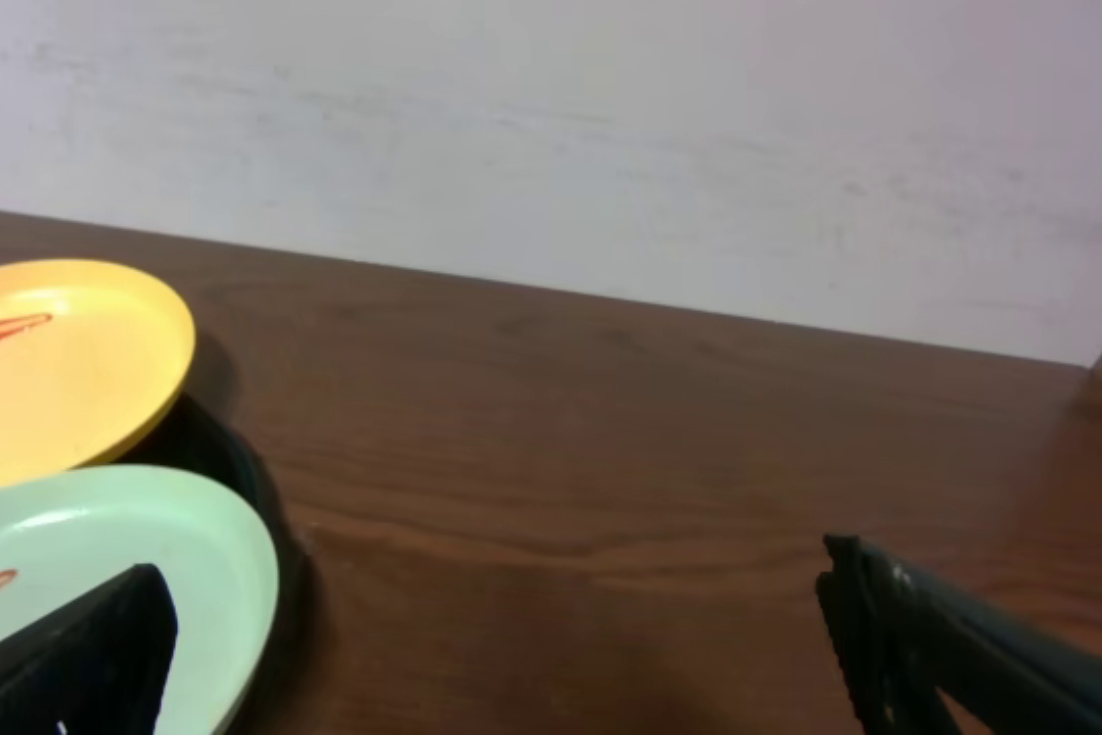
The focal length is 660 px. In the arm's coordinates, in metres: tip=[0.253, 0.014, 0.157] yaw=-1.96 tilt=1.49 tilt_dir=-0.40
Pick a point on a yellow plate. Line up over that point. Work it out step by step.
Yellow plate: pixel (17, 378)
Where the gripper would land: below the picture
Error right in the picture ≈ -0.241 m
Error up in the picture ≈ 0.244 m
Picture right, in the arm's axes = (cos(yaw), sin(yaw)) = (cos(-1.96), sin(-1.96)) = (-0.379, -0.925)
Picture up, in the arm's axes = (-sin(yaw), cos(yaw)) = (0.925, -0.379)
Move = error right · picture right + error up · picture up = -0.241 · (-0.379, -0.925) + 0.244 · (0.925, -0.379) = (0.317, 0.130) m
Target = tip + move = (0.253, 0.014) + (0.317, 0.130) = (0.570, 0.144) m
Distance to move = √(0.317² + 0.130²) = 0.343 m
Lined up to begin with (within 0.02 m)? 0.343 ≥ 0.02, so no
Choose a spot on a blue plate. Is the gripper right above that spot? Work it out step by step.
Blue plate: pixel (58, 562)
Where the gripper would land: below the picture
Error right in the picture ≈ -0.160 m
Error up in the picture ≈ 0.131 m
Picture right, in the arm's axes = (cos(yaw), sin(yaw)) = (cos(-1.96), sin(-1.96)) = (-0.379, -0.925)
Picture up, in the arm's axes = (-sin(yaw), cos(yaw)) = (0.925, -0.379)
Move = error right · picture right + error up · picture up = -0.160 · (-0.379, -0.925) + 0.131 · (0.925, -0.379) = (0.182, 0.098) m
Target = tip + move = (0.253, 0.014) + (0.182, 0.098) = (0.435, 0.112) m
Distance to move = √(0.182² + 0.098²) = 0.207 m
Lined up (within 0.02 m)? 0.207 ≥ 0.02, so no
